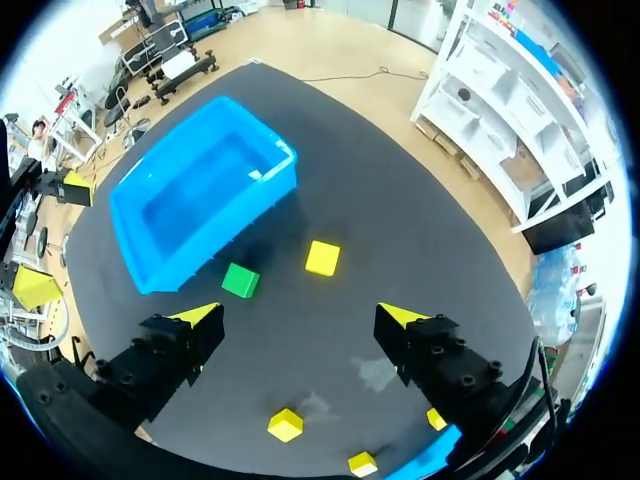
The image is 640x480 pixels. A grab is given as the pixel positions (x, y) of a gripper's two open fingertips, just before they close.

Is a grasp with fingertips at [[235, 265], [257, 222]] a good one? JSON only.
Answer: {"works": false, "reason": "finger_hits_object"}

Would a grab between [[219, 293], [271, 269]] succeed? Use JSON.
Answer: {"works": true}

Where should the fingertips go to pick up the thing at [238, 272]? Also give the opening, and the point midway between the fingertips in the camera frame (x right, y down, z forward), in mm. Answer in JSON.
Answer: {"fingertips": [[234, 306], [253, 255]], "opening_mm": 64, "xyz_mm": [-74, 55, 232]}

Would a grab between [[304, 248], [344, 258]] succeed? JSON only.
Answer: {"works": true}

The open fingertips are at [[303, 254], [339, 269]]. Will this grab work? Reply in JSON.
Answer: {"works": true}

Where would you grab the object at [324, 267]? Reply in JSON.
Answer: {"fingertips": [[300, 254], [343, 266]]}

